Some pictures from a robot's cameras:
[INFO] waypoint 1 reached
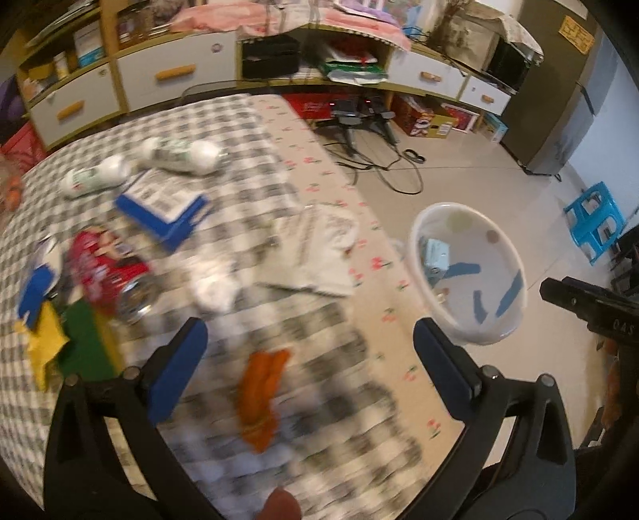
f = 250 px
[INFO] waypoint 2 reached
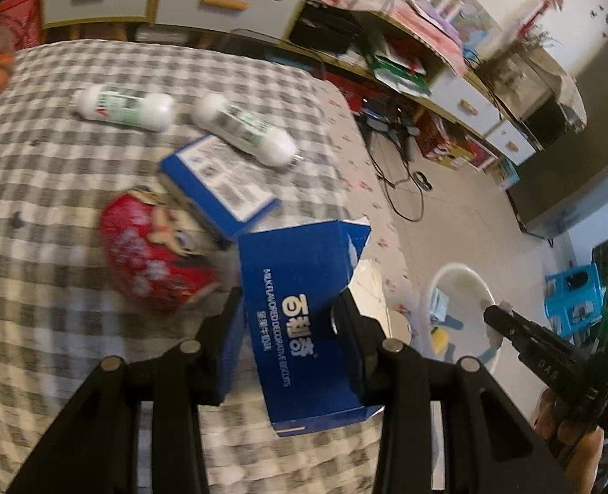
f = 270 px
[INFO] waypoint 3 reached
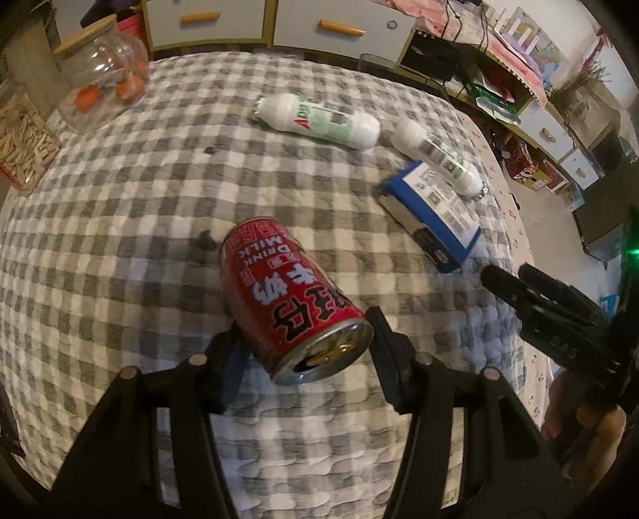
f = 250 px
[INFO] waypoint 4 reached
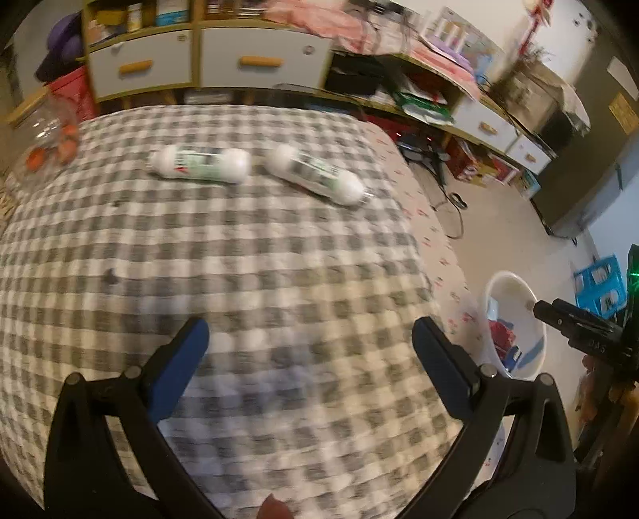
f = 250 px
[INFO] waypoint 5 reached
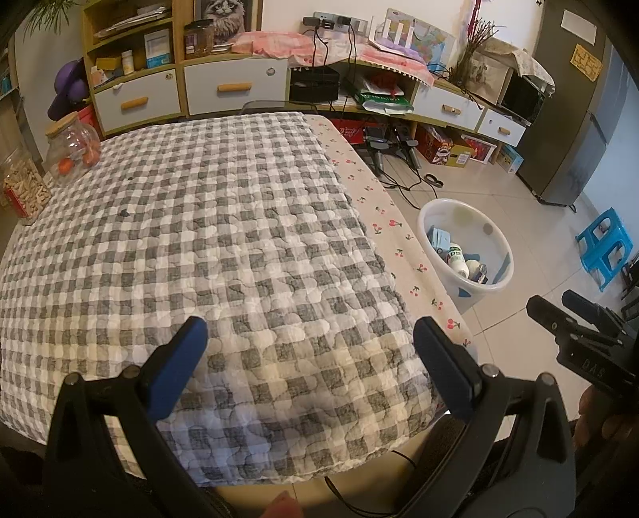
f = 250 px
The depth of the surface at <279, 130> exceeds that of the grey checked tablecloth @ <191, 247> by 17.5cm.
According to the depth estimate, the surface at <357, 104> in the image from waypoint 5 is 85.7cm from the camera.
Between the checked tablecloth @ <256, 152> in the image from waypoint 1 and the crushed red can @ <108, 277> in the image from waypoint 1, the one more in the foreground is the crushed red can.
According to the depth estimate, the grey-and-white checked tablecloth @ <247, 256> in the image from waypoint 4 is 21.3cm from the camera.
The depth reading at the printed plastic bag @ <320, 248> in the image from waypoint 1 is 19.2cm.
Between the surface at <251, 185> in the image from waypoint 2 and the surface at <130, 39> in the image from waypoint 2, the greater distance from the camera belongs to the surface at <130, 39> in the image from waypoint 2.
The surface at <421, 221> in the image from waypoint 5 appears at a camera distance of 33.4cm.
